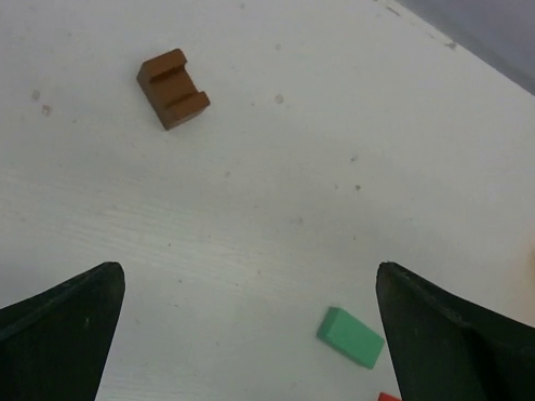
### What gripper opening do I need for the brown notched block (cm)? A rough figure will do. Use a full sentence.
The estimated width of the brown notched block is 3 cm.

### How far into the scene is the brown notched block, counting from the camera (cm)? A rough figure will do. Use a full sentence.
The brown notched block appears at a camera distance of 29 cm.

